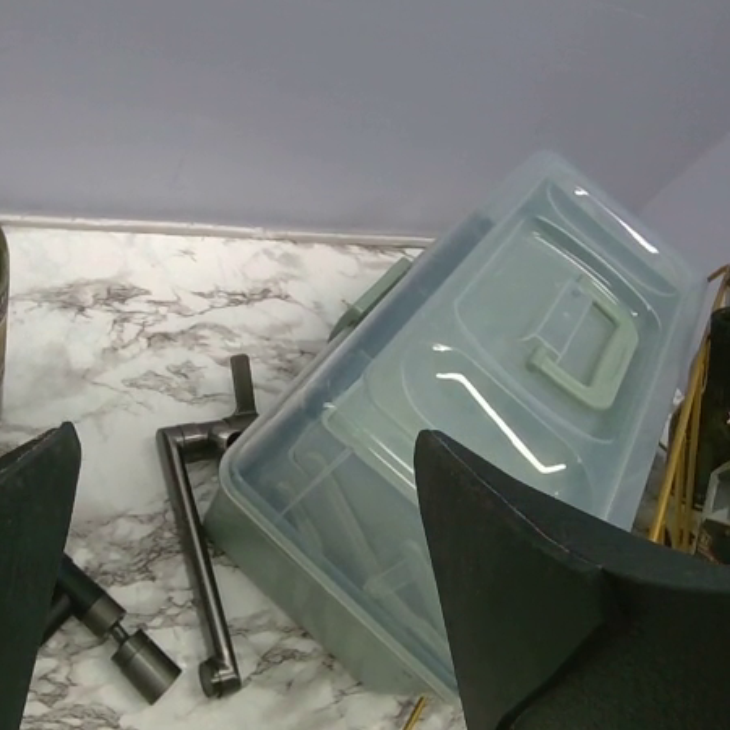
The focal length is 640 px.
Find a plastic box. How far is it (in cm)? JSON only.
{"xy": [531, 339], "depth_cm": 40.4}
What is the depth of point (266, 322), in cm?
61.7
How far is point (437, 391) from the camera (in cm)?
34.8
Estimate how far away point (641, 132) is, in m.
0.737
